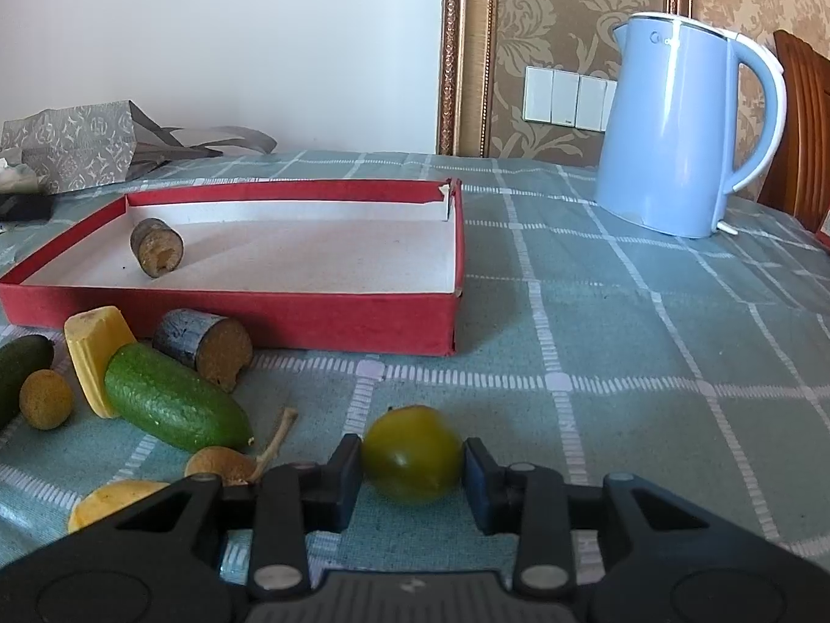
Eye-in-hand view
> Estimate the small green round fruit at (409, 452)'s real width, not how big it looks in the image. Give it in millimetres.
29 mm
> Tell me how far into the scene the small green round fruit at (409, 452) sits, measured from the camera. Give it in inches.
5.0 in
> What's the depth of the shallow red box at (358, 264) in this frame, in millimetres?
301 mm
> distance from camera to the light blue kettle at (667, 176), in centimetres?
38.7 cm
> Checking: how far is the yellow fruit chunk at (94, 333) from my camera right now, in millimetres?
158 mm
